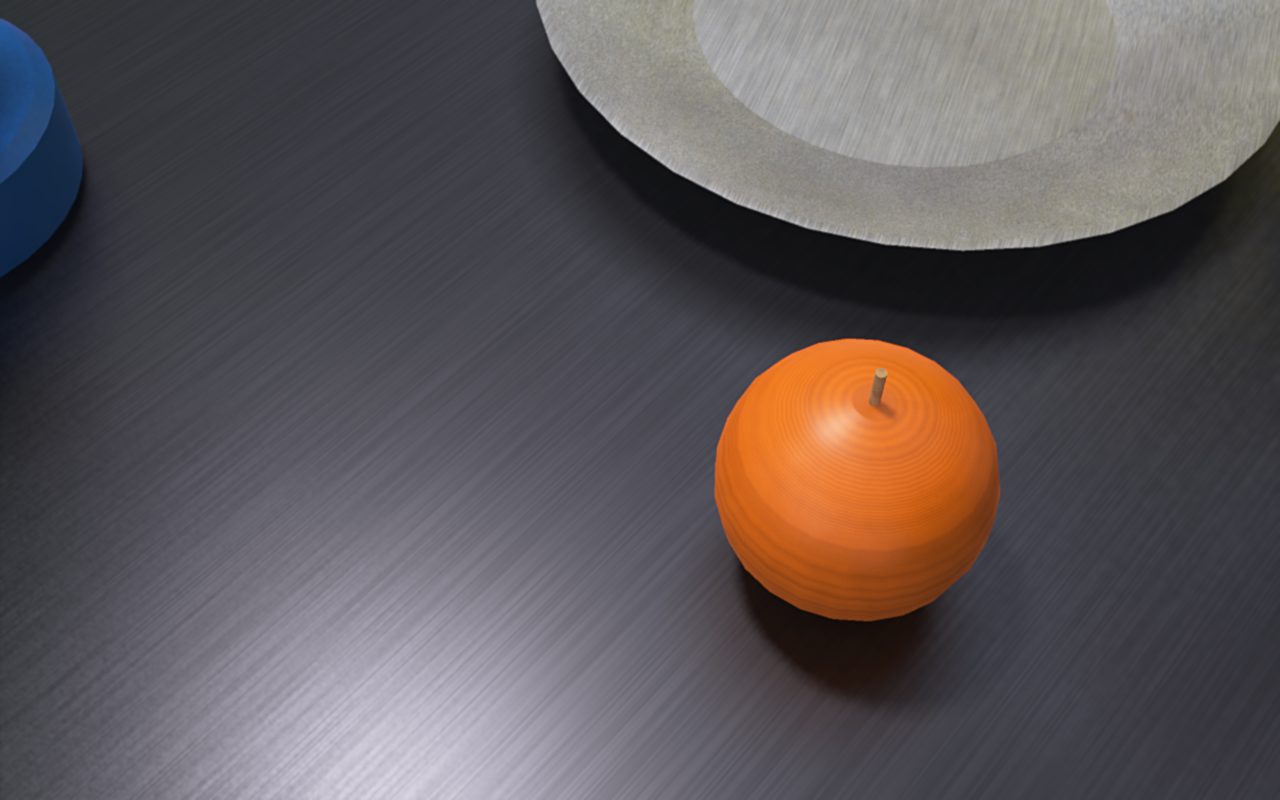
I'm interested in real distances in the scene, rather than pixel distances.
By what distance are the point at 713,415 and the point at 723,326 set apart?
0.099 ft

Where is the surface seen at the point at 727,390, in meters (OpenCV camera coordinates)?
(0.023, -0.002, 0.388)

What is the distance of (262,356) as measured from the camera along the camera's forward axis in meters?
0.392

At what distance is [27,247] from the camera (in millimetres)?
403

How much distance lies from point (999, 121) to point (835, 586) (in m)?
0.192

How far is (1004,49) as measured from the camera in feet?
1.526

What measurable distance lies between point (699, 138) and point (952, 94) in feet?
0.282

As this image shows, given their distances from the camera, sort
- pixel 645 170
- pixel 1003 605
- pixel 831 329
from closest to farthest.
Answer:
pixel 1003 605 < pixel 831 329 < pixel 645 170

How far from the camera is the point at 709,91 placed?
44.7 cm

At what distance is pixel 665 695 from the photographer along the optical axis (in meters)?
0.336

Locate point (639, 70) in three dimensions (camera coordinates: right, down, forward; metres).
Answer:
(0.000, -0.098, 0.441)

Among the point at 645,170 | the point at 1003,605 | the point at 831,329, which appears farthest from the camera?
the point at 645,170

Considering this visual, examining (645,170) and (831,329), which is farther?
(645,170)

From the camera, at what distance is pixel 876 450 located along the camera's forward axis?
307 mm

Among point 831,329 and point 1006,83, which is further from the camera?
point 1006,83

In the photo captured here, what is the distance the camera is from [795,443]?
0.312 m

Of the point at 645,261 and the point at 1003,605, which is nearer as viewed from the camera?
the point at 1003,605

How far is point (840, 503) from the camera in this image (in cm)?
30.6

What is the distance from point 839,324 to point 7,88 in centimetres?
23.4

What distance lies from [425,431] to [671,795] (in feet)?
0.375

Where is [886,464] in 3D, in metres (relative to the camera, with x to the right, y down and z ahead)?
(0.051, 0.013, 0.306)

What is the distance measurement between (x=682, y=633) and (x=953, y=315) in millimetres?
124

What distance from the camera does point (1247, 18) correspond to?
17.89 inches
